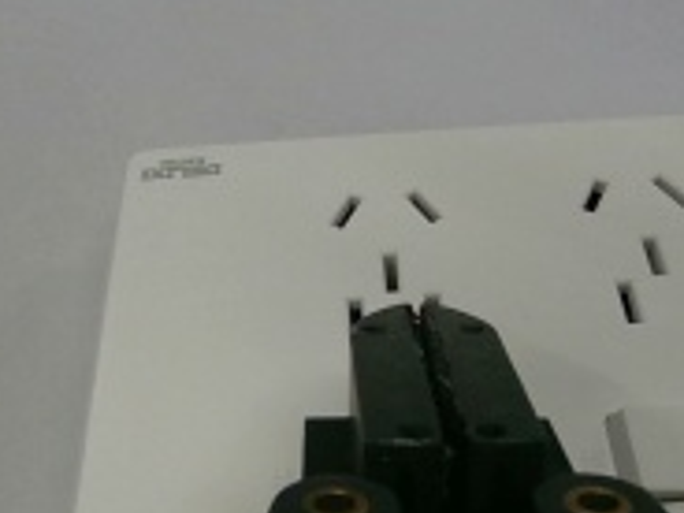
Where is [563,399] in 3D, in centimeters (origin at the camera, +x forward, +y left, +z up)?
(11.8, -3.3, -2.1)

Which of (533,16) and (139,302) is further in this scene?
(533,16)

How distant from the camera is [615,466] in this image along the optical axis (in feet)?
0.366

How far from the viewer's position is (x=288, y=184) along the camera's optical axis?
0.487ft

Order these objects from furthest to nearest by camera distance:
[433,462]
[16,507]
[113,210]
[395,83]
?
[395,83] > [113,210] > [16,507] > [433,462]

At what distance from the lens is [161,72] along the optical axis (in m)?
0.209

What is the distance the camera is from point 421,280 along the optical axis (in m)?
0.134

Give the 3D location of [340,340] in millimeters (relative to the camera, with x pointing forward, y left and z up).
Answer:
(127, 0, -13)

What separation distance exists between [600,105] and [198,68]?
3.89 inches

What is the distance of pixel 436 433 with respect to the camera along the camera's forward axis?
0.249ft

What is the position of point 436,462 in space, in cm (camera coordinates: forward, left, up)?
(7.5, -0.9, -1.9)

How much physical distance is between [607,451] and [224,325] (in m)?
0.062

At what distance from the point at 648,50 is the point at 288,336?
0.131 m

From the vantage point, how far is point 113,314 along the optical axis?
0.437ft

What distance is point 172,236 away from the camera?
14.3cm

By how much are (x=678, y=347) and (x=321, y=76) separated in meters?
0.115

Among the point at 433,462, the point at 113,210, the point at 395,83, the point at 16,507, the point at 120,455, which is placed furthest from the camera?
the point at 395,83

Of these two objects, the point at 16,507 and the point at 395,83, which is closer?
the point at 16,507

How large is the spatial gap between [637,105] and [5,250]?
5.78 inches

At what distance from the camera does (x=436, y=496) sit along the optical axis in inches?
2.94

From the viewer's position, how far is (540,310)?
0.422 feet

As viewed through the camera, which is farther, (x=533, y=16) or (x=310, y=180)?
(x=533, y=16)

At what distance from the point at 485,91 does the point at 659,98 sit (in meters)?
0.041
